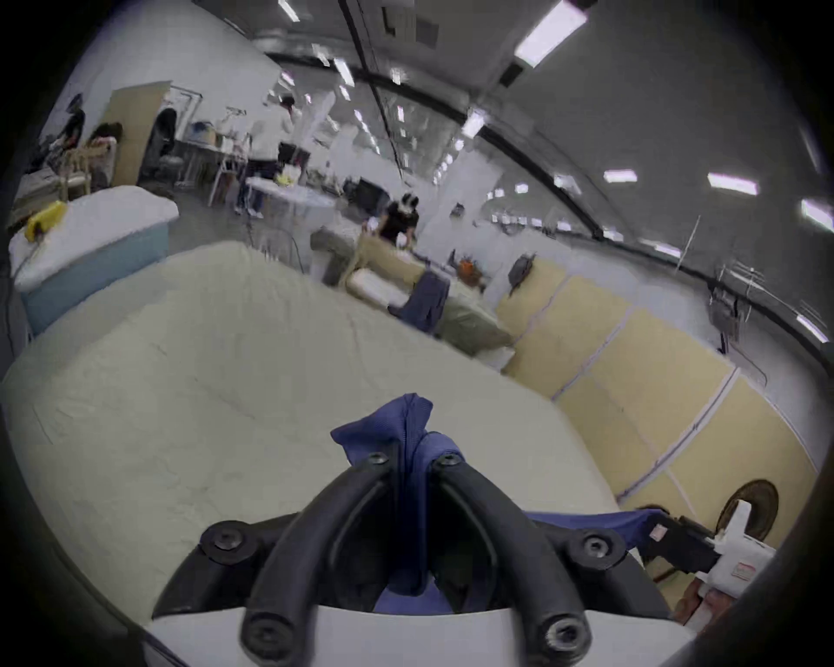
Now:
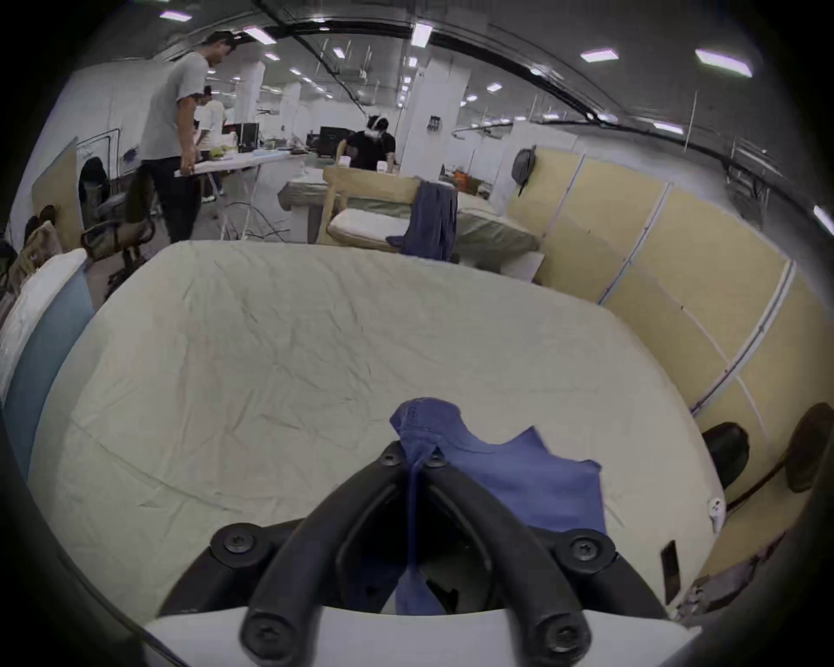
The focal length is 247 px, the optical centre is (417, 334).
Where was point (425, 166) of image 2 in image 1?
[438, 248]
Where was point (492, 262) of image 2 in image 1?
[469, 346]
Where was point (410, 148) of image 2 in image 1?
[430, 228]
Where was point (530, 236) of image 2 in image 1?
[506, 333]
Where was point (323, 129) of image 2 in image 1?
[362, 181]
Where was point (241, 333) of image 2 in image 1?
[284, 329]
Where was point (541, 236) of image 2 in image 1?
[518, 336]
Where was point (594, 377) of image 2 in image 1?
[515, 439]
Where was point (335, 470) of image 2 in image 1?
[328, 421]
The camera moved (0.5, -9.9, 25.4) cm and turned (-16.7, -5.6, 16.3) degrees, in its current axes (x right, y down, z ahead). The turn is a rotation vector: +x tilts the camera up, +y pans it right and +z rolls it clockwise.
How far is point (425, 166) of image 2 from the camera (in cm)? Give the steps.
Match in image 1: (438, 248)
Lens distortion: too large to triangulate
Depth by eye: about 519.8 cm
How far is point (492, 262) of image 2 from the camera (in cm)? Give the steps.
Match in image 1: (469, 346)
Lens distortion: small
With the camera's turn undone = (469, 346) rotated by (16.7, 5.6, -16.3) degrees = (488, 253)
Disparity in y = 253 - 262 = -9 px, too small to triangulate
Depth by eye: about 200.6 cm
